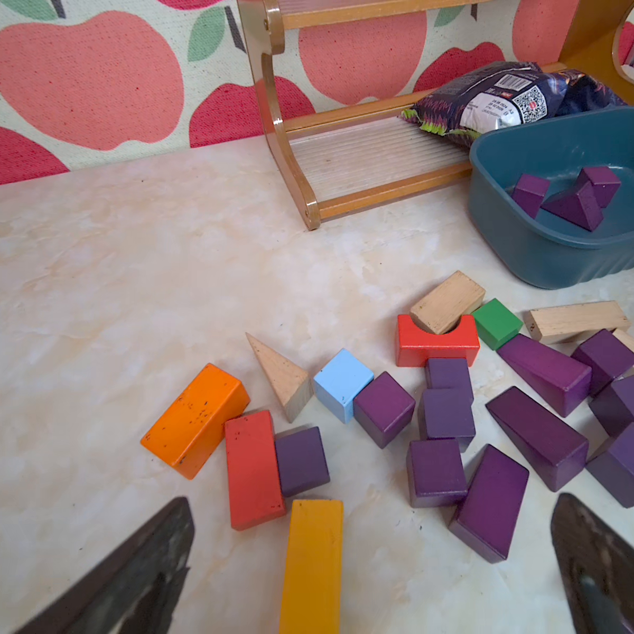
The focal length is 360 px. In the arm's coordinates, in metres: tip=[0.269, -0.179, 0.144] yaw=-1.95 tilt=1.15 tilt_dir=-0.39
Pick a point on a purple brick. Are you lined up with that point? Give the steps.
Purple brick: at (490, 502)
Where the gripper would land, going straight down: (365, 565)
Gap right in the image ~ 0.070 m
Gap up in the image ~ 0.026 m
Image right, in the arm's axes = (cos(yaw), sin(yaw)) = (cos(-1.95), sin(-1.95)) = (-0.370, -0.929)
Image up, in the arm's axes = (-sin(yaw), cos(yaw)) = (0.929, -0.370)
Move = gap right * image right + gap up * image up = 0.070 * (-0.370, -0.929) + 0.026 * (0.929, -0.370) = (-0.002, -0.075) m
Goal = tip + move = (0.269, -0.179) + (-0.002, -0.075) = (0.267, -0.254) m
Length of the move = sqrt((-0.002)**2 + (-0.075)**2) = 0.075 m
Lined up (within 0.02 m)? 0.075 >= 0.02, so no
